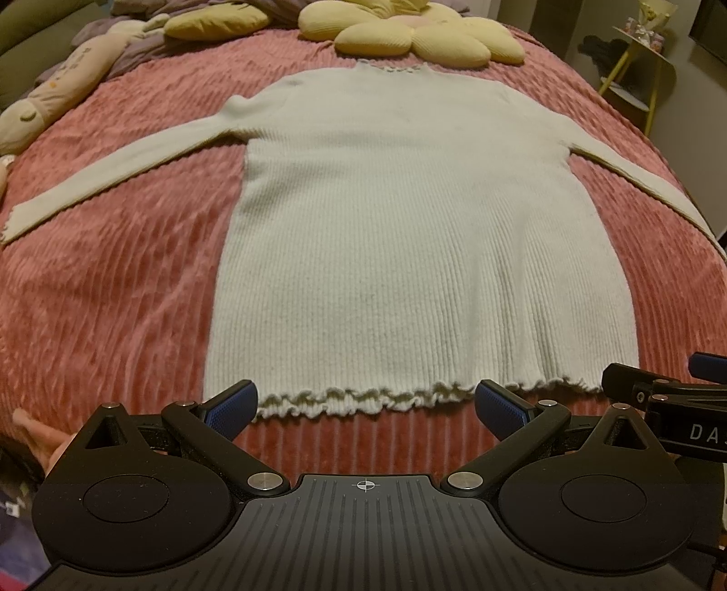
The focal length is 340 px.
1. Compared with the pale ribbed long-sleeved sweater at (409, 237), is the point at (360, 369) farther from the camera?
no
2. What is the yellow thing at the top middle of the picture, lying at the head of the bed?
A flower-shaped cushion
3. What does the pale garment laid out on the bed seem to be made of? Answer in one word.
Fabric
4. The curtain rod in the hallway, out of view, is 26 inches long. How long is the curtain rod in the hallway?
The curtain rod in the hallway is 26 inches long.
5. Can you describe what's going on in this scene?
A pale ribbed long-sleeved top is spread out flat on a reddish-pink bedspread, with its sleeves stretched to either side. Yellow cushions and a plush toy lie toward the head of the bed, and a small stand is in the corner. A black two-fingered gripper with blue pads reaches in from the bottom of the view.
